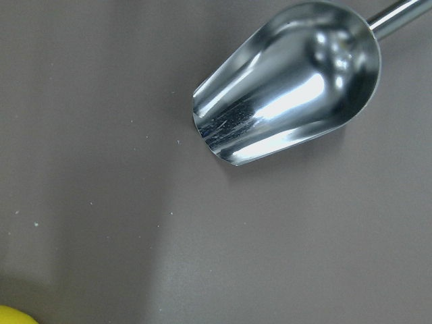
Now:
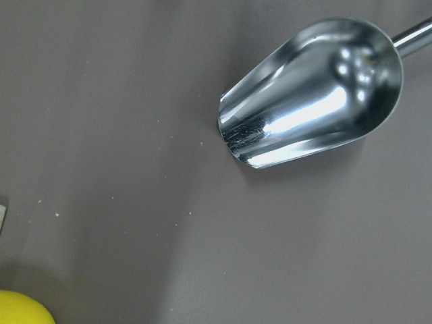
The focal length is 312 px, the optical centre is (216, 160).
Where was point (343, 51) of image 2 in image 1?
[319, 36]
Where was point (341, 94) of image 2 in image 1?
[319, 81]
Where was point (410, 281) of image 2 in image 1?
[398, 266]
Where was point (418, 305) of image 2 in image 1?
[406, 288]
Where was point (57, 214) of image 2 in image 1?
[36, 224]
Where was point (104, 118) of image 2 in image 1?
[76, 121]
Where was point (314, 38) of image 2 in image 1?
[288, 23]
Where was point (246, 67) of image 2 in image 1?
[220, 58]
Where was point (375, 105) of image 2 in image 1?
[354, 92]
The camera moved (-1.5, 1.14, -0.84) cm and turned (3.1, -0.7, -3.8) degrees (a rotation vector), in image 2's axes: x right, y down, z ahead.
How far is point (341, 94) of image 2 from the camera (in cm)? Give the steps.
In image 1: (319, 81)
Lens distortion: small
With the camera's turn undone = (319, 81) rotated by (-3.1, 0.7, 3.8) degrees = (326, 105)
Shift in x = 326 - 341 = -15 px
Pixels from centre = 326 - 216 = 110 px
Depth = (focal length · move right - pixels from centre · move ahead) / shift = (312 · (-1.5) - 110 · (-0.84)) / (-15) = (-468 - (-92.4)) / (-15) = -375.6 / (-15) = 25.0 cm
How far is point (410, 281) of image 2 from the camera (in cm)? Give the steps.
In image 1: (398, 266)
Lens distortion: small
With the camera's turn undone = (398, 266) rotated by (-3.1, 0.7, 3.8) degrees = (399, 298)
Shift in y = 298 - 281 = 17 px
Pixels from centre = 298 - 160 = 138 px
Depth = (focal length · move down - pixels from centre · move ahead) / shift = (312 · 1.14 - 138 · (-0.84)) / 17 = (355.68 - (-115.92)) / 17 = 471.6 / 17 = 27.7 cm
